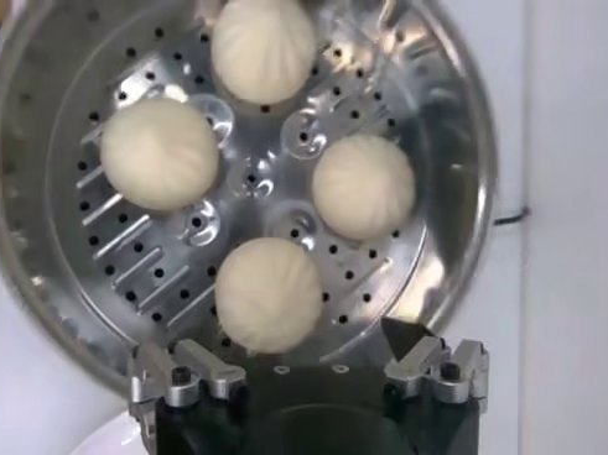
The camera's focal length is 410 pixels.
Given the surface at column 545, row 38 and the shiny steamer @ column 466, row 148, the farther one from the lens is the surface at column 545, row 38.
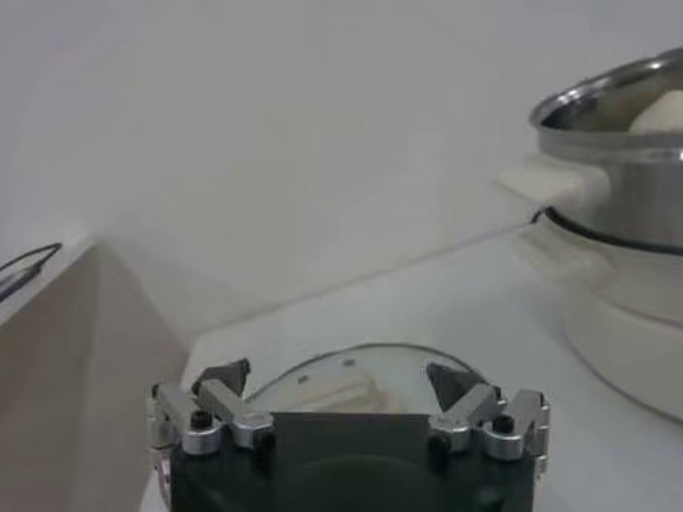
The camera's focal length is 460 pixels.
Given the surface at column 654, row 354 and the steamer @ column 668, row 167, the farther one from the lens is the surface at column 654, row 354.
